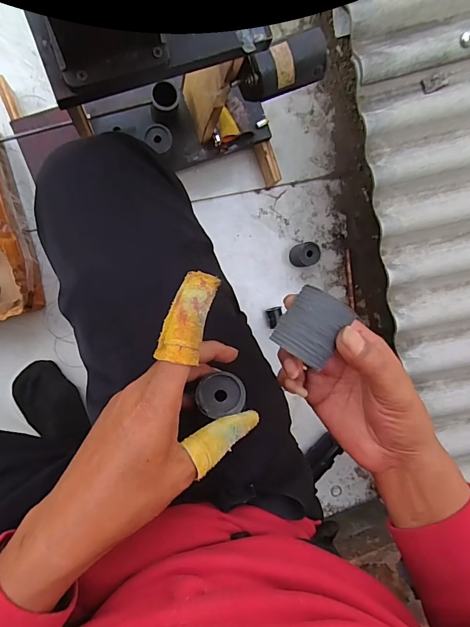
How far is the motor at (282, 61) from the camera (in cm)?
45.0
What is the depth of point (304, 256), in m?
0.714
